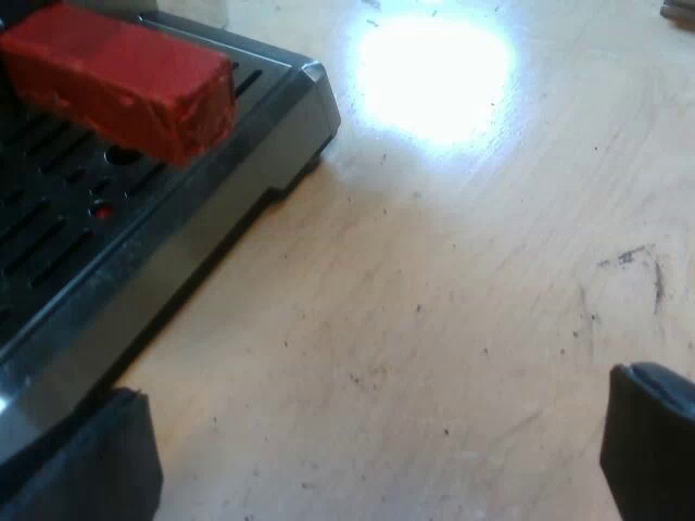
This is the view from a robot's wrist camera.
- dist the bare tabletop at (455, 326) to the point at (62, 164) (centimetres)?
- About 20.5 centimetres apart.
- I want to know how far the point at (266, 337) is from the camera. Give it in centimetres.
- It's roughly 32.0 centimetres from the lens.
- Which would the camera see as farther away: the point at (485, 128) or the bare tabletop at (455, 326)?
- The point at (485, 128) is more distant.
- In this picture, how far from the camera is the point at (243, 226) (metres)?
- It's 0.368 metres away.
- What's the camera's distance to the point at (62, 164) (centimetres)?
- Around 31.6 centimetres.
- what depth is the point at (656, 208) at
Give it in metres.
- It's about 0.378 metres away.
